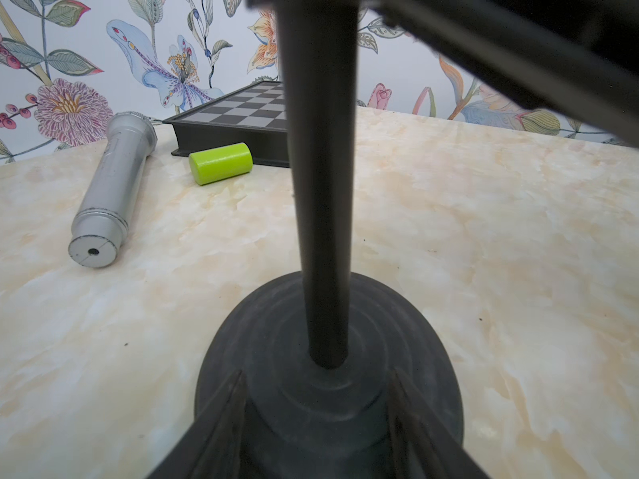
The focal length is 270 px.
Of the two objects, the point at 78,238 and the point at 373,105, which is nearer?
the point at 78,238

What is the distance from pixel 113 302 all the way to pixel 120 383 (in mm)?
54

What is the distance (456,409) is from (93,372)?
158 millimetres

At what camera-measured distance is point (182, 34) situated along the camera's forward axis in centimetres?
46.4

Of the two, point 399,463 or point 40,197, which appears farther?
point 40,197

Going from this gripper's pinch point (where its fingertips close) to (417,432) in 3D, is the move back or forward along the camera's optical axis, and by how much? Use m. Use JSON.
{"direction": "back", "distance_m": 0.025}

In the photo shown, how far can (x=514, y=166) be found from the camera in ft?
1.074

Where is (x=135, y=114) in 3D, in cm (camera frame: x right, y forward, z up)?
(-20.8, 29.9, 13.2)

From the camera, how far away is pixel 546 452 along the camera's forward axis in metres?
0.108

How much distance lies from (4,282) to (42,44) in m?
0.332

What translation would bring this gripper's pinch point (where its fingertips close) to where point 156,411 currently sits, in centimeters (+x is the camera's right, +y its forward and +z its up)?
(-6.9, 1.9, -2.0)

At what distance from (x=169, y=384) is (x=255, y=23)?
2.265 feet

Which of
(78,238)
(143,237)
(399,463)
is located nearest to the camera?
(399,463)

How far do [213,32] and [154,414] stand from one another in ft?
2.009

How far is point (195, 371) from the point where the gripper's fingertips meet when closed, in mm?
68

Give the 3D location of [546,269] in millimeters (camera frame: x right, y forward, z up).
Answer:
(159, 189, -20)

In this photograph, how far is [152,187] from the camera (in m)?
0.270

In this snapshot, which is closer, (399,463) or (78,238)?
(399,463)

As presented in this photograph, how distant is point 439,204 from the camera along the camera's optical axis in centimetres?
25.4

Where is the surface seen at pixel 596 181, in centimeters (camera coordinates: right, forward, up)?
(31.0, 29.9, 6.1)

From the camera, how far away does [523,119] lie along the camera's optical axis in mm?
497

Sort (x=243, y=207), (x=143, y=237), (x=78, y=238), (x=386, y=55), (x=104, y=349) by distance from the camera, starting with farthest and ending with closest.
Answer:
(x=386, y=55) → (x=243, y=207) → (x=143, y=237) → (x=78, y=238) → (x=104, y=349)

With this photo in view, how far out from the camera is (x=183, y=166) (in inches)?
12.11

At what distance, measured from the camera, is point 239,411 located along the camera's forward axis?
3.44 inches

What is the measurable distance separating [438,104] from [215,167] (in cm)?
50.0

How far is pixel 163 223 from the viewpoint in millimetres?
222

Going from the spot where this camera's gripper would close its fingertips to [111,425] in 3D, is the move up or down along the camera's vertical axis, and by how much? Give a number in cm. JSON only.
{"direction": "down", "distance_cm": 2.3}
